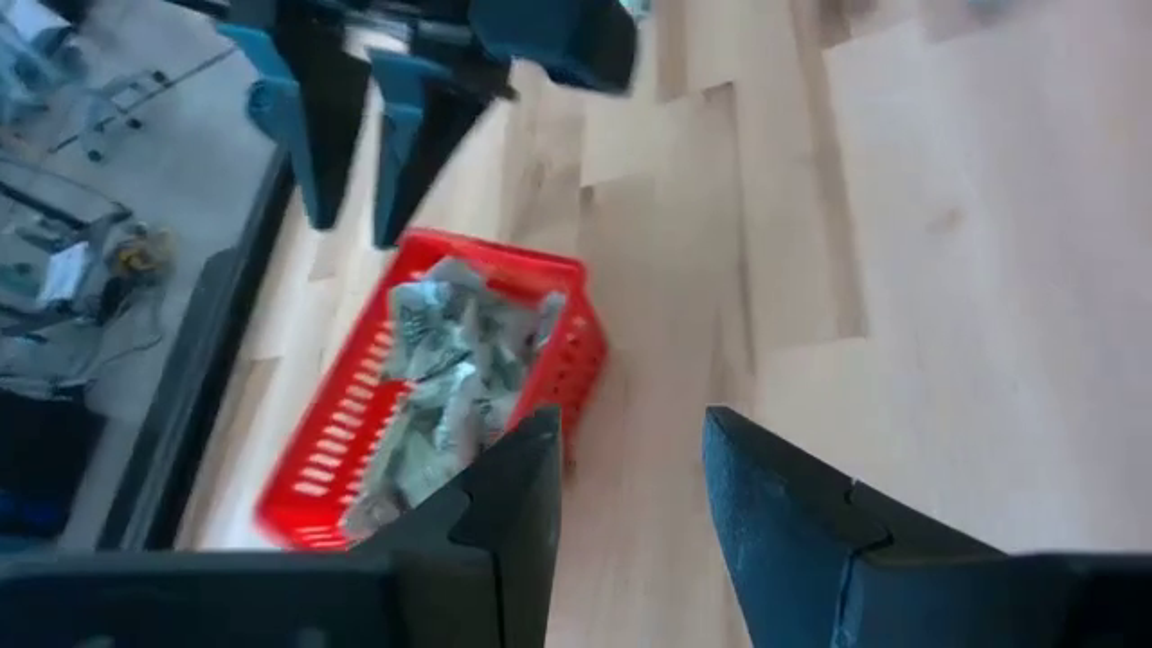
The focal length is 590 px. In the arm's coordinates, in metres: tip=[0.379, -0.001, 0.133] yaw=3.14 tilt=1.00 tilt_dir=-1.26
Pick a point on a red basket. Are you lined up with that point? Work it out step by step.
Red basket: pixel (314, 485)
Going straight down, the gripper lands at: (764, 558)
Gap right in the image ≈ -0.189 m
Gap up in the image ≈ 0.042 m
Image right, in the arm's axes = (cos(yaw), sin(yaw)) = (cos(3.14), sin(3.14)) = (-1.000, 0.002)
Image up, in the arm's axes = (-sin(yaw), cos(yaw)) = (-0.002, -1.000)
Move = gap right · image right + gap up · image up = -0.189 · (-1.000, 0.002) + 0.042 · (-0.002, -1.000) = (0.189, -0.042) m
Target = tip + move = (0.379, -0.001) + (0.189, -0.042) = (0.568, -0.043) m
Length of the move = √(0.189² + (-0.042)²) = 0.194 m
Lined up (within 0.02 m)? 0.194 ≥ 0.02, so no
